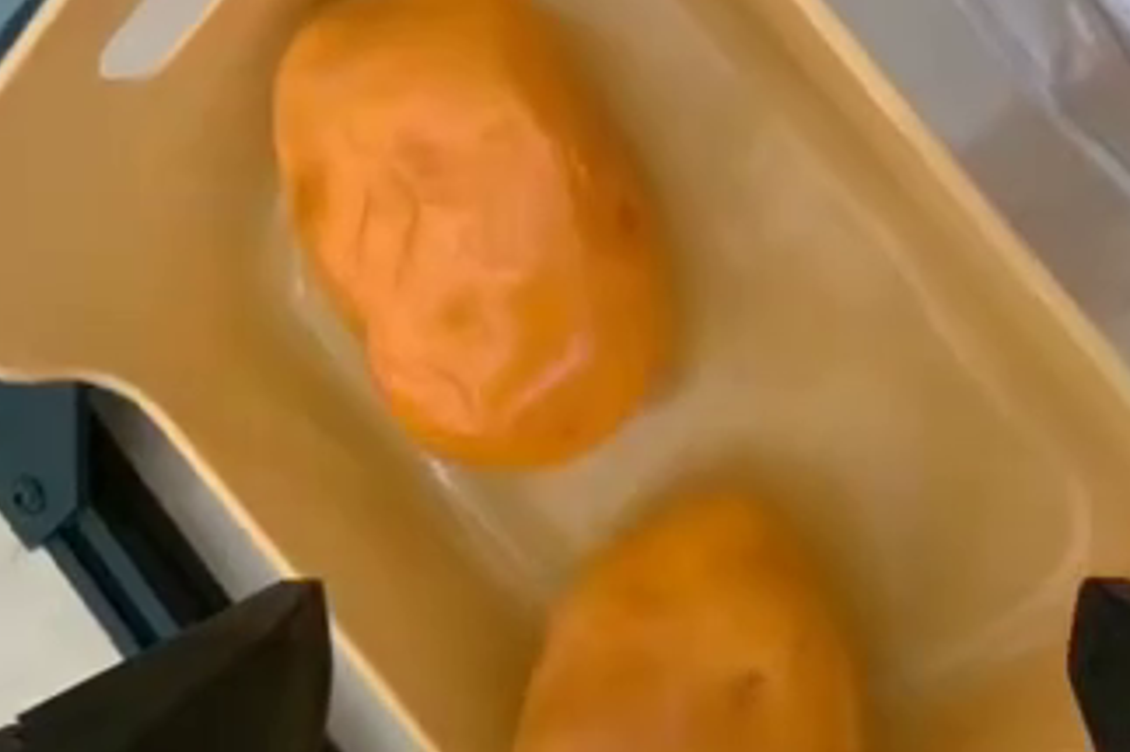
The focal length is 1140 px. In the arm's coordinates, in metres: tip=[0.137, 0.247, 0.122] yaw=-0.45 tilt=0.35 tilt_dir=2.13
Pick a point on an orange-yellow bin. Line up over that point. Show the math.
Orange-yellow bin: at (904, 379)
Where the gripper would land: (840, 436)
Error right in the picture ≈ 0.012 m
Error up in the picture ≈ 0.011 m
Picture right, in the arm's axes = (cos(yaw), sin(yaw)) = (cos(-0.45), sin(-0.45)) = (0.900, -0.435)
Picture up, in the arm's axes = (-sin(yaw), cos(yaw)) = (0.435, 0.900)
Move = error right × picture right + error up × picture up = 0.012 × (0.900, -0.435) + 0.011 × (0.435, 0.900) = (0.016, 0.005) m
Goal = tip + move = (0.137, 0.247) + (0.016, 0.005) = (0.153, 0.252) m
Length of the move = √(0.016² + 0.005²) = 0.017 m
Already lined up (within 0.02 m)? 0.017 < 0.02, so yes
